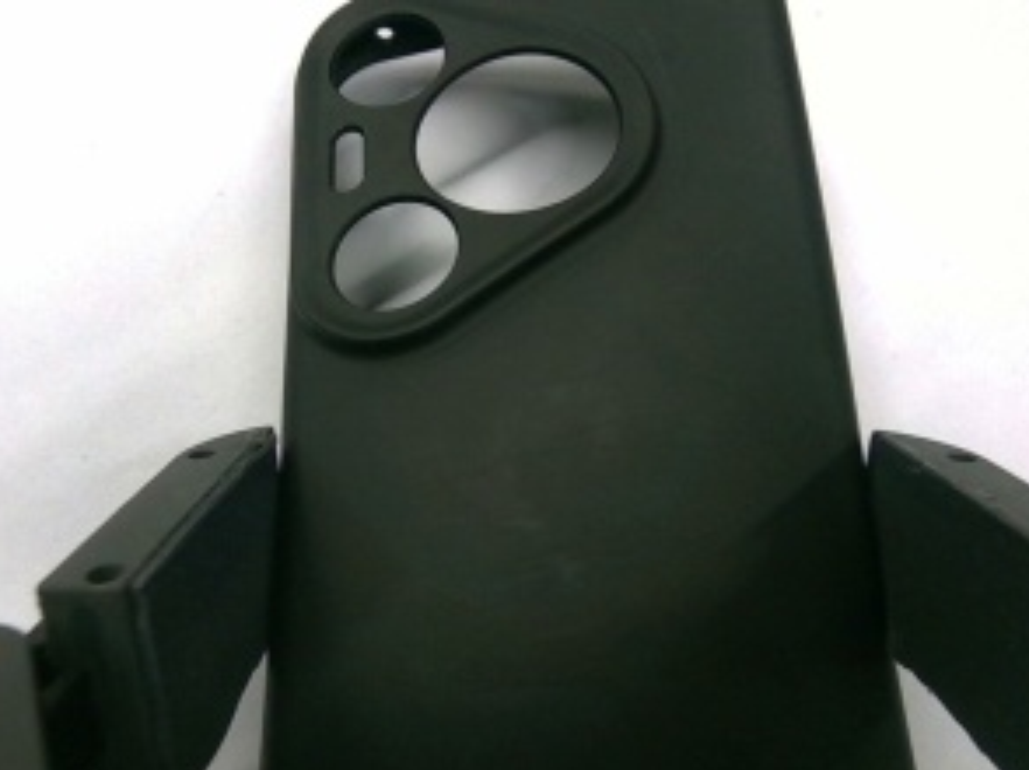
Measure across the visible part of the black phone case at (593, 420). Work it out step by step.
Real span ~ 6.6 cm
Opposite edges: (285, 420), (855, 420)
Apparent span = 855 - 285 = 570 px
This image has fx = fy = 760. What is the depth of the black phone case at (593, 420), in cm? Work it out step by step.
Depth = focal length * real span / apparent span = 760 * 6.6 / 570 = 8.8 cm
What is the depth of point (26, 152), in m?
0.129
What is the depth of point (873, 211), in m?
0.129
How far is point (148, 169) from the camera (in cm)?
12.9
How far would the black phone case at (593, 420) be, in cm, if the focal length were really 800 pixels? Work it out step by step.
Depth = focal length * real span / apparent span = 800 * 6.6 / 570 = 9.3 cm
